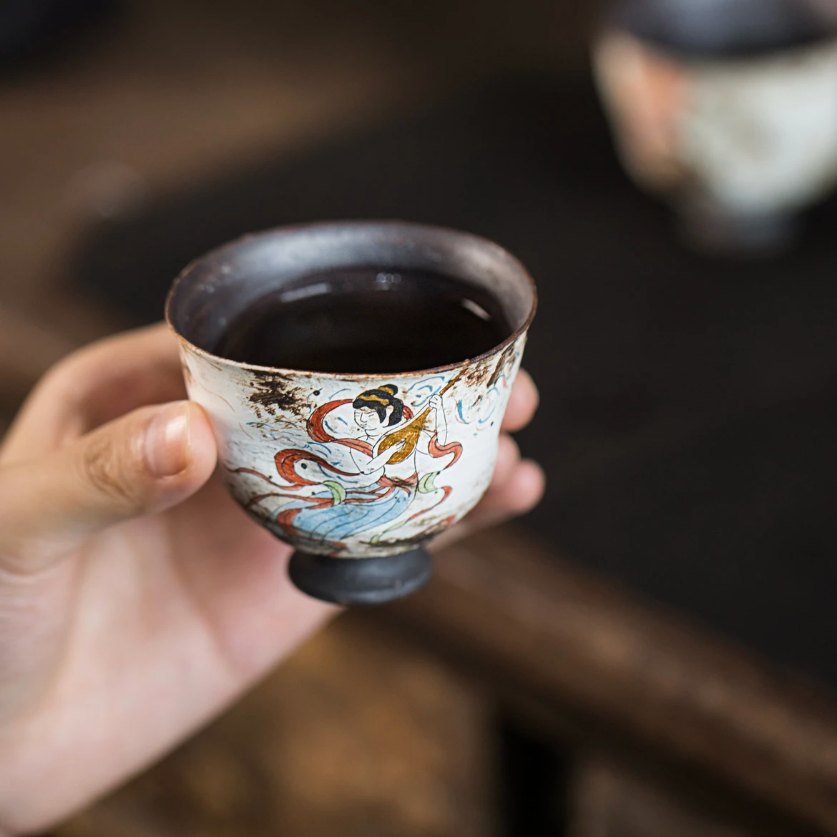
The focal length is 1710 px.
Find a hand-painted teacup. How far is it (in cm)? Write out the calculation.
Pixel: (350, 423)
Endpoints: (310, 225), (393, 596)
Size in pixels = sqrt((393 - 310)**2 + (596 - 225)**2) = 380 px
Real size ~ 7.0 cm
Distance = focal length * real size / size in pixels = 1710 * 7.0 / 380 = 31.5 cm
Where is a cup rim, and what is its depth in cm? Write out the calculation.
Pixel: (368, 224)
Endpoints: (165, 305), (536, 292)
Size in pixels = sqrt((536 - 165)**2 + (305 - 292)**2) = 371 px
Real size ~ 7.0 cm
Distance = focal length * real size / size in pixels = 1710 * 7.0 / 371 = 32.3 cm
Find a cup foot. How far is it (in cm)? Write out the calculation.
Pixel: (360, 576)
Endpoints: (291, 577), (430, 574)
Size in pixels = sqrt((430 - 291)**2 + (577 - 574)**2) = 139 px
Real size ~ 2.7 cm
Distance = focal length * real size / size in pixels = 1710 * 2.7 / 139 = 33.2 cm
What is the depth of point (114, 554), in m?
0.409
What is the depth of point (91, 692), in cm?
39.8
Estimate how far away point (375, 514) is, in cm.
31.2
